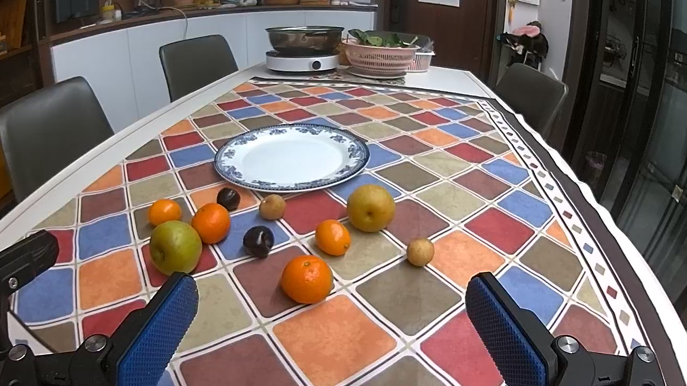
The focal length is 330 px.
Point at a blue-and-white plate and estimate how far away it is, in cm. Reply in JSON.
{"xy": [293, 158], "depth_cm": 45.9}
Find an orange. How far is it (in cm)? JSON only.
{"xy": [307, 276], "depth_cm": 23.1}
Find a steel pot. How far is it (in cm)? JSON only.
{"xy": [293, 41], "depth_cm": 94.5}
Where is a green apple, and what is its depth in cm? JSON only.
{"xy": [175, 243], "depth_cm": 24.0}
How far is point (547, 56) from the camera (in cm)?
177.8
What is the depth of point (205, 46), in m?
1.08
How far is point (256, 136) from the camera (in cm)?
51.2
